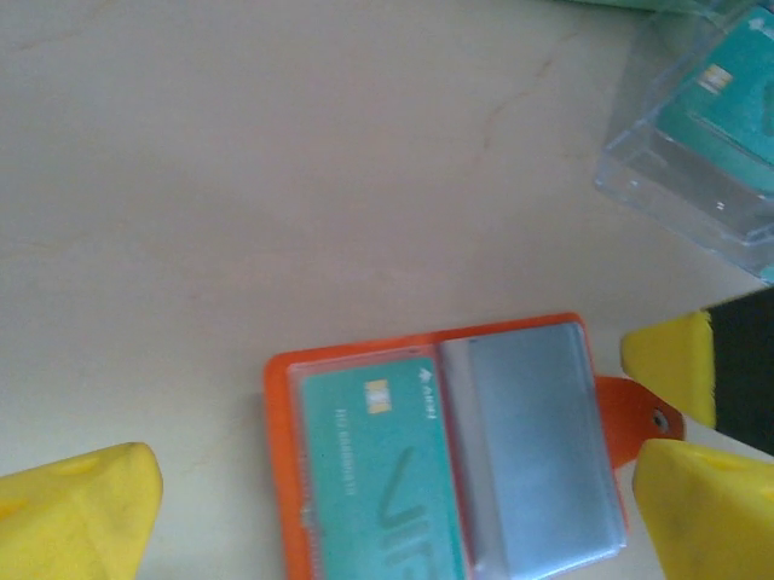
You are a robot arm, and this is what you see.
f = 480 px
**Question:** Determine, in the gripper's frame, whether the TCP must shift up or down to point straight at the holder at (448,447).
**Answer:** down

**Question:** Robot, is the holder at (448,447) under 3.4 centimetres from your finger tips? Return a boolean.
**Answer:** false

